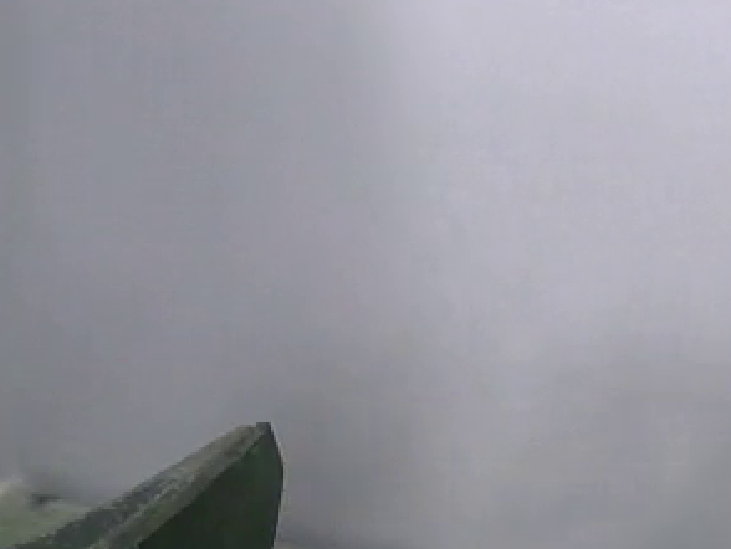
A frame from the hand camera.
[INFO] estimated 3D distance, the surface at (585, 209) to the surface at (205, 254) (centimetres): 33.0
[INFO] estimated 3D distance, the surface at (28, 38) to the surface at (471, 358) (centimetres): 44.3
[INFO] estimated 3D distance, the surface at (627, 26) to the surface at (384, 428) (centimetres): 42.9
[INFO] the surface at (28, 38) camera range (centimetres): 81.9
